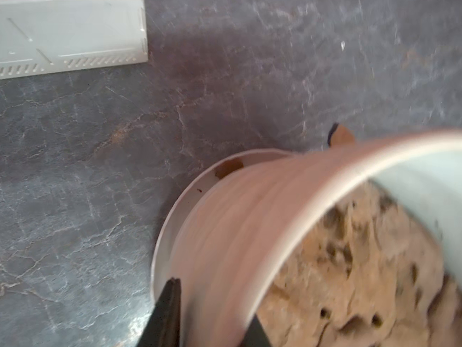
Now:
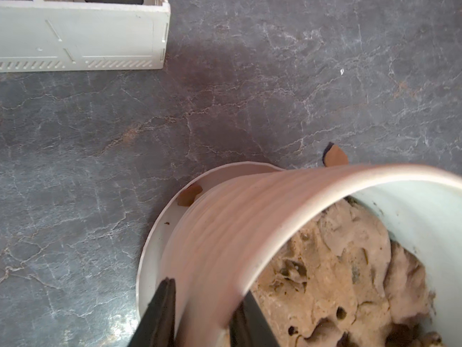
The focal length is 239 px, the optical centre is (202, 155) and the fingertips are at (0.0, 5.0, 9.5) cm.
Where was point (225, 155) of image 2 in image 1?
[222, 147]
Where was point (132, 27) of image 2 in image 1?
[104, 16]
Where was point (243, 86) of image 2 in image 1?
[236, 72]
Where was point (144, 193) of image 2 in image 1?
[139, 195]
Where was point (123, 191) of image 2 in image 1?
[117, 195]
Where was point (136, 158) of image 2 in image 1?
[127, 159]
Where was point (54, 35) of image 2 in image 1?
[22, 34]
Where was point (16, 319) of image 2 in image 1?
[16, 336]
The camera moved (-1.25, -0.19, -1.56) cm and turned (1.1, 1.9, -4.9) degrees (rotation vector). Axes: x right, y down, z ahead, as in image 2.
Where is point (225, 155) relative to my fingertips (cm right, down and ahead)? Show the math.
Match in image 1: (222, 147)
Lens distortion: small
Without the rotation = (222, 147) rotated by (-1.1, -1.9, 4.9) degrees = (214, 153)
Disparity in x = 214 - 225 = -11 px
Pixels from centre = 214 - 202 = 12 px
Depth = (focal length * move right - pixels from centre * move ahead) / disparity = (239 * (-1.25) - 12 * (-1.56)) / (-11) = (-298.75 - (-18.72)) / (-11) = -280.03 / (-11) = 25.5 cm
Right of the camera = (x - centre x) * depth / focal length = (225 - 202) * 25.5 / 239 = 2.5 cm
Down from the camera = (y - centre y) * depth / focal length = (155 - 155) * 25.5 / 239 = 0.0 cm
From the fingertips = (right, down, depth) - fingertips = (2.5, 0.0, 25.5) - (0.0, 5.0, 9.5) = (2.5, -5.0, 16.0) cm
Would the fingertips close on that exact spot? no
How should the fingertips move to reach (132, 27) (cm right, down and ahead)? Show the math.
Match in image 1: (104, 16)
Lens distortion: small
Without the rotation = (104, 16) rotated by (-1.1, -1.9, 4.9) degrees = (108, 12)
Disparity in x = 108 - 132 = -24 px
Pixels from centre = 108 - 202 = -94 px
Depth = (focal length * move right - pixels from centre * move ahead) / disparity = (239 * (-1.25) - (-94) * (-1.56)) / (-24) = (-298.75 - 146.64) / (-24) = -445.39 / (-24) = 18.6 cm
Right of the camera ≈ -5.5 cm
Down from the camera ≈ -9.4 cm
From the fingertips = (right, down, depth) - fingertips = (-5.5, -9.4, 18.6) - (0.0, 5.0, 9.5) = (-5.5, -14.4, 9.1) cm
Would the fingertips close on that exact spot? no
